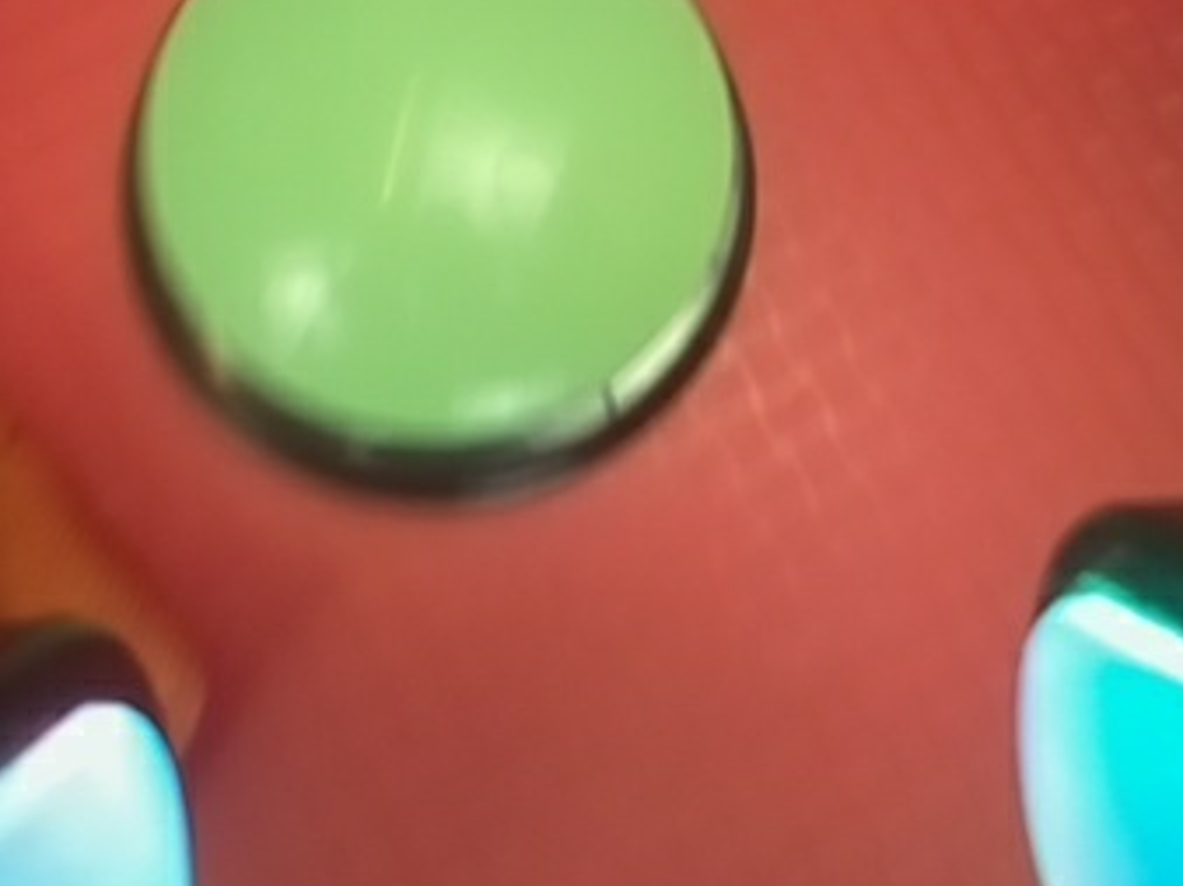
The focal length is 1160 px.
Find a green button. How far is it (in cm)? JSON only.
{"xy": [442, 166], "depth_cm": 13.6}
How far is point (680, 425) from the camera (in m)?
0.17
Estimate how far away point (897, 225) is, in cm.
17.9
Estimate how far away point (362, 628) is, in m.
0.16
